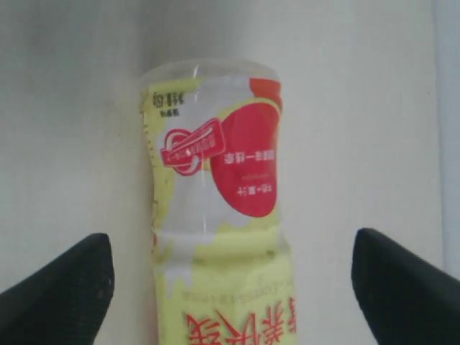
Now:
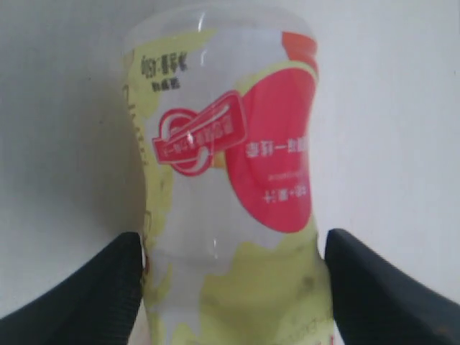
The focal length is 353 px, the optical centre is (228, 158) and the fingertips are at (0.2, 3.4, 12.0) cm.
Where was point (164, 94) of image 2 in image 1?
[169, 119]
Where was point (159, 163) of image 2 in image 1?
[165, 166]
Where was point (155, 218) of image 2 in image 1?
[161, 206]
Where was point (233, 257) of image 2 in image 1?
[215, 233]
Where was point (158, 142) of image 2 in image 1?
[164, 152]
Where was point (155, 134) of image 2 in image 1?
[162, 145]
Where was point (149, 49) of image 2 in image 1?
[158, 88]
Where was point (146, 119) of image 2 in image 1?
[155, 135]
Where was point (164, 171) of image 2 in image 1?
[167, 172]
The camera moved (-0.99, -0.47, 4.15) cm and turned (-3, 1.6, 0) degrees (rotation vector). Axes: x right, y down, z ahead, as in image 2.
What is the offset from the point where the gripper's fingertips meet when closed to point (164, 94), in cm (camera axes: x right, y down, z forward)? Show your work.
Same point in image 1: (169, 119)
Lens distortion: small
With the camera's turn undone = (169, 119) rotated by (3, -1.6, 0) degrees = (158, 100)
Disparity in x = 158 − 164 = -6 px, too small to triangulate
Estimated depth ≈ 10.0 cm
Right of the camera = (x − centre x) × depth / focal length = (164 − 228) × 10.0 / 353 = -1.8 cm
Down from the camera = (y − centre y) × depth / focal length = (94 − 158) × 10.0 / 353 = -1.8 cm
From the fingertips = (right, down, depth) − fingertips = (-1.8, -1.8, 10.0) − (0.2, 3.4, 12.0) = (-2.0, -5.2, -2.0) cm
Between the fingers? no
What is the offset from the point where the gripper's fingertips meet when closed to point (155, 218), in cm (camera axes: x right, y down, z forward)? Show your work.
Same point in image 1: (161, 206)
Lens distortion: small
With the camera's turn undone = (161, 206) rotated by (3, -1.6, 0) degrees = (151, 188)
Disparity in y = 188 − 218 = -30 px
Pixels from centre = 188 − 158 = 30 px
Depth = (focal length × move down − pixels from centre × move ahead) / disparity = (353 × (-0.47) − 30 × 4.15) / (-30) = (-165.91 − 124.5) / (-30) = -290.41 / (-30) = 9.7 cm
Right of the camera = (x − centre x) × depth / focal length = (155 − 228) × 9.7 / 353 = -2.0 cm
Down from the camera = (y − centre y) × depth / focal length = (218 − 158) × 9.7 / 353 = 1.6 cm
From the fingertips = (right, down, depth) − fingertips = (-2.0, 1.6, 9.7) − (0.2, 3.4, 12.0) = (-2.2, -1.8, -2.3) cm
Between the fingers? no
